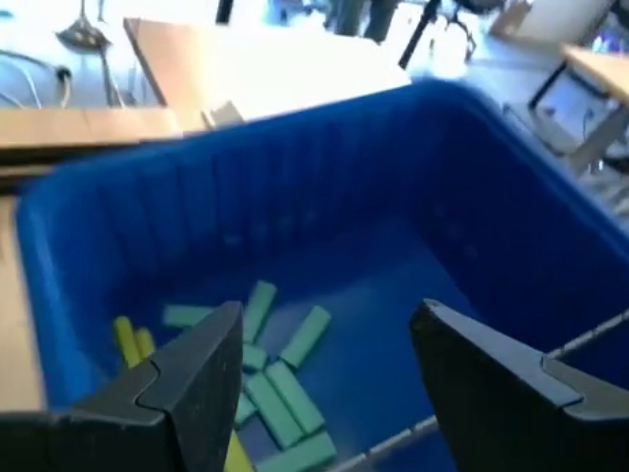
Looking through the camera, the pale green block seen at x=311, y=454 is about forty-one centimetres away.
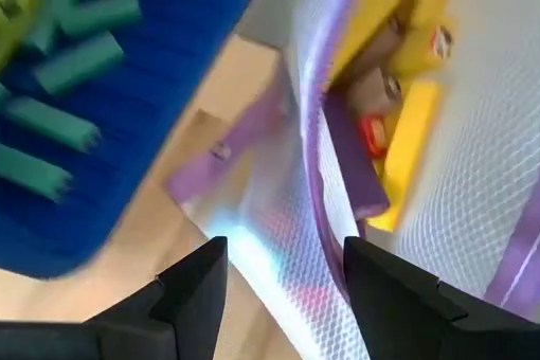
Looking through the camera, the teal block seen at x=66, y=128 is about twenty-eight centimetres away.
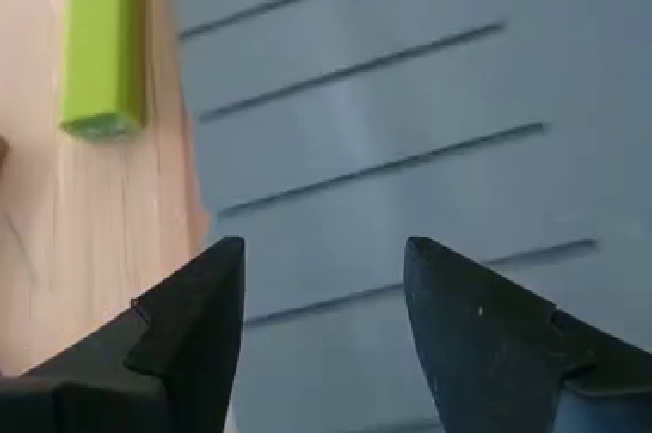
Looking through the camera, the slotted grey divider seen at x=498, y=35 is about sixteen centimetres away.
